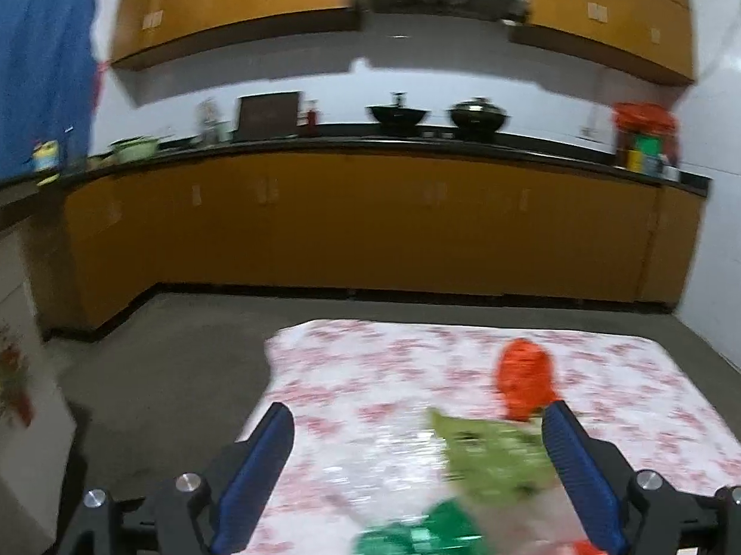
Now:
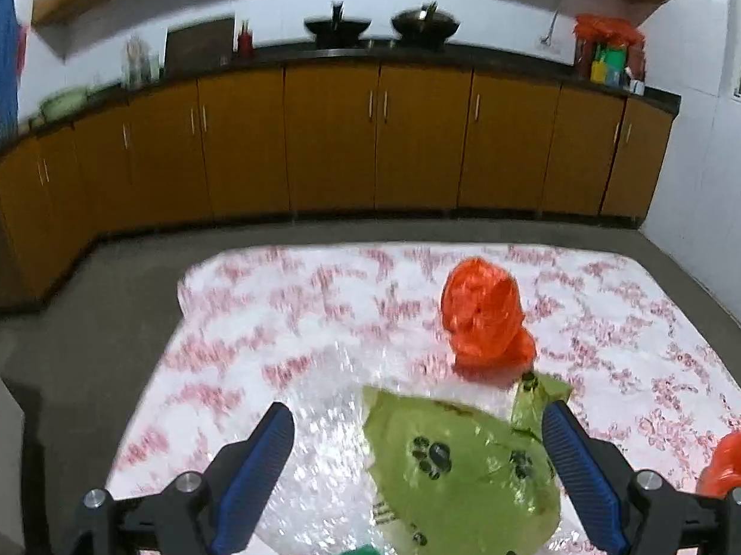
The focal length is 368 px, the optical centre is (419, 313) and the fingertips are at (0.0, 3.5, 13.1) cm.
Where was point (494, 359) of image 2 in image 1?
[533, 411]
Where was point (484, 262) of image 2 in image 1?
[528, 341]
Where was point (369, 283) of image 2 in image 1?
[440, 355]
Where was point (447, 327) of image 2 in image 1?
[500, 388]
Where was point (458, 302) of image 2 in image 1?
[508, 370]
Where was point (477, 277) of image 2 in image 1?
[522, 352]
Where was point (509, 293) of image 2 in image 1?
[545, 363]
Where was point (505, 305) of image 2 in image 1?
[542, 371]
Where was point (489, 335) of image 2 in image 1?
[529, 393]
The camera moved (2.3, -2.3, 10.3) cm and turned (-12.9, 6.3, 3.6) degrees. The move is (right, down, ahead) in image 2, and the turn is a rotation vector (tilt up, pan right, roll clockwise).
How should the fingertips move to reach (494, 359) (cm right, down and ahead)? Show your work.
In image 1: (533, 411)
Lens distortion: too large to triangulate
Depth: about 26.5 cm
Right of the camera = (x - centre x) * depth / focal length = (494 - 419) * 26.5 / 368 = 5.4 cm
Down from the camera = (y - centre y) * depth / focal length = (359 - 313) * 26.5 / 368 = 3.3 cm
From the fingertips = (right, down, depth) - fingertips = (5.4, 3.3, 26.5) - (0.0, 3.5, 13.1) = (5.4, -0.2, 13.4) cm
Would closing now pinch that exact spot? no
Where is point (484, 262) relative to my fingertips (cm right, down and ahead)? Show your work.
In image 1: (528, 341)
Lens distortion: too large to triangulate
Depth: about 30.5 cm
Right of the camera = (x - centre x) * depth / focal length = (484 - 419) * 30.5 / 368 = 5.4 cm
Down from the camera = (y - centre y) * depth / focal length = (262 - 313) * 30.5 / 368 = -4.2 cm
From the fingertips = (right, down, depth) - fingertips = (5.4, -4.2, 30.5) - (0.0, 3.5, 13.1) = (5.4, -7.7, 17.4) cm
Would closing now pinch that exact spot? no
